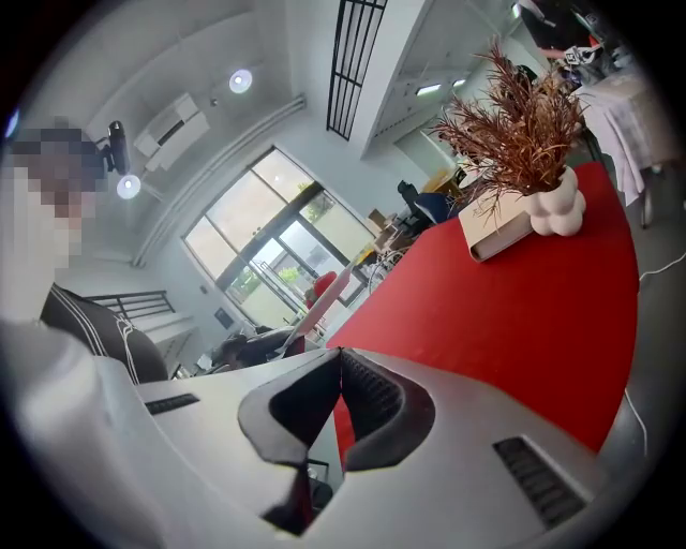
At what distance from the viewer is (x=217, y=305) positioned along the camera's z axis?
293.9 cm

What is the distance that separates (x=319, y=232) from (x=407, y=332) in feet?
11.675

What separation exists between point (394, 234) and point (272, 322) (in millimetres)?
3211

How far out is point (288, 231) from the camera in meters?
3.551

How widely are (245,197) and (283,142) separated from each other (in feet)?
5.637

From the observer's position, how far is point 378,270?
2546 mm

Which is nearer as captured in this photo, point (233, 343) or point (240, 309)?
point (233, 343)

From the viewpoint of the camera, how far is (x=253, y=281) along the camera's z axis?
338.4cm

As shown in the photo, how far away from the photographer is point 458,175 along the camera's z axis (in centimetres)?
314.5

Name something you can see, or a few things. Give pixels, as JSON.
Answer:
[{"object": "plate", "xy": [319, 306]}]

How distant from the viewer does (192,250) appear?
3158 mm

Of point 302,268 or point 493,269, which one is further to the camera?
point 302,268

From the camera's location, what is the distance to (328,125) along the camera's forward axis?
3.338 metres

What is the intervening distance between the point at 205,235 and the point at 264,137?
2.922 meters

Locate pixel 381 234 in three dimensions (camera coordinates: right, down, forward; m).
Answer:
(0.798, -0.763, 3.267)

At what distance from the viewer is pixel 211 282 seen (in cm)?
305.8

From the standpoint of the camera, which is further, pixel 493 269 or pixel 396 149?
pixel 396 149

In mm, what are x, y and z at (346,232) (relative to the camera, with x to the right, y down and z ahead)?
(95, -914, 3740)
